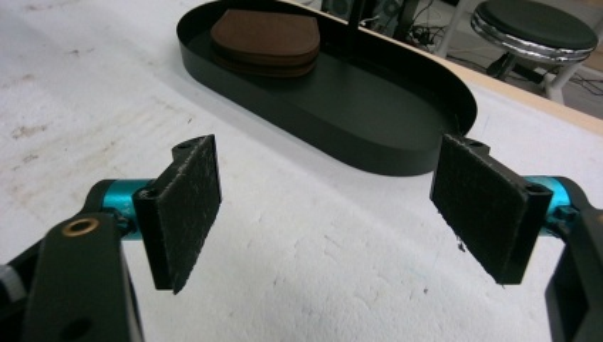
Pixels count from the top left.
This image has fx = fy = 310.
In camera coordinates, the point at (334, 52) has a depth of 35 centimetres.
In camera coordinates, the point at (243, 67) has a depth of 30 centimetres.
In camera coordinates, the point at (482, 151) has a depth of 10 centimetres.
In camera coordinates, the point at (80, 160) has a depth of 21 centimetres.
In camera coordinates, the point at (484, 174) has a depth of 9 centimetres.
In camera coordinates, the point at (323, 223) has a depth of 20 centimetres.
